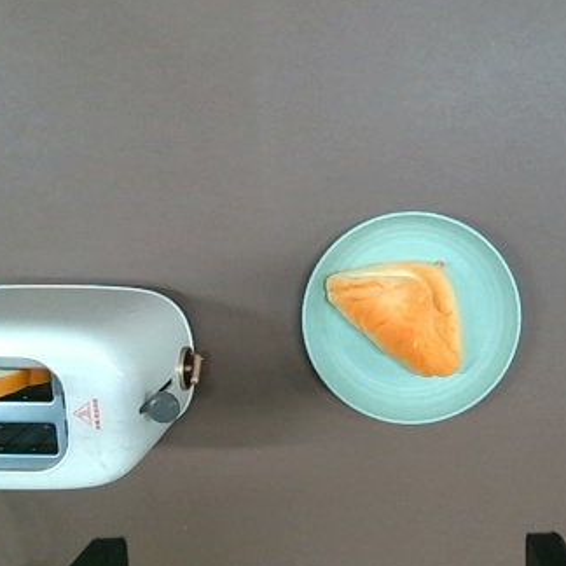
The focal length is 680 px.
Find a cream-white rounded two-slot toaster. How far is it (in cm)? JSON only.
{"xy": [110, 358], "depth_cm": 49.0}
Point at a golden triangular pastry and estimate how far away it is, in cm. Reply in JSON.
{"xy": [399, 313], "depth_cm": 59.2}
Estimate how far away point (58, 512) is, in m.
0.688
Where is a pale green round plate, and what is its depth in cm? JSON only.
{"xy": [491, 350], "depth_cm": 63.3}
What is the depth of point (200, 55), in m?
0.595
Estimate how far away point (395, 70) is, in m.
0.595
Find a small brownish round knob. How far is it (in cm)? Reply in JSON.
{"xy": [189, 369], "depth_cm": 60.8}
